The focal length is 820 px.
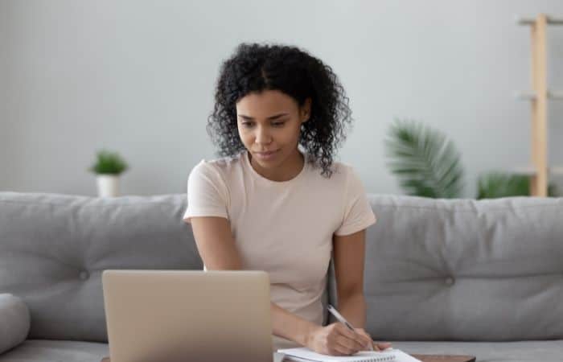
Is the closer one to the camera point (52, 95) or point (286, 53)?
point (286, 53)

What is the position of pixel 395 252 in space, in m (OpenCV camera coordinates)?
(0.30, 0.19, 2.18)

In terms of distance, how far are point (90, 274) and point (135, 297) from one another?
951 mm

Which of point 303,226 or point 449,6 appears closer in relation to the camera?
point 303,226

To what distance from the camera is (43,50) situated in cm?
427

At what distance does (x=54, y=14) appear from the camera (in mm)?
4273

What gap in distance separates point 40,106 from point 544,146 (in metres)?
2.58

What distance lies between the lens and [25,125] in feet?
14.0

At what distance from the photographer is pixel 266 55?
5.76ft

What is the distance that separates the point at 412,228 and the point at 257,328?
38.7 inches

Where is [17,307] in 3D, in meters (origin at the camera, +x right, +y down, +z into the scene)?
(-0.66, 0.31, 2.04)

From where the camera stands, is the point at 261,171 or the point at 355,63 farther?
the point at 355,63

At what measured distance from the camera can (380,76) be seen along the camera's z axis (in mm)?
4359

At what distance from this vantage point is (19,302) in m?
2.08

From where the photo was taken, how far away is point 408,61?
4359mm

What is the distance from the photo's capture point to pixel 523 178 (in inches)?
165

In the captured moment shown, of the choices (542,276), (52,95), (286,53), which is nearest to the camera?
(286,53)

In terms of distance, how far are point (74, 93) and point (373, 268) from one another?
102 inches

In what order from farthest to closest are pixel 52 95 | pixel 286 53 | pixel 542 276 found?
1. pixel 52 95
2. pixel 542 276
3. pixel 286 53

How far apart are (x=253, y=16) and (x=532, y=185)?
168 cm

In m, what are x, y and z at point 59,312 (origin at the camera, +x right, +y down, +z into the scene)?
(-0.58, 0.34, 2.15)

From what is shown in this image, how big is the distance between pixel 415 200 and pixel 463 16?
2361mm

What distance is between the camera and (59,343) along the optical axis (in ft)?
6.92
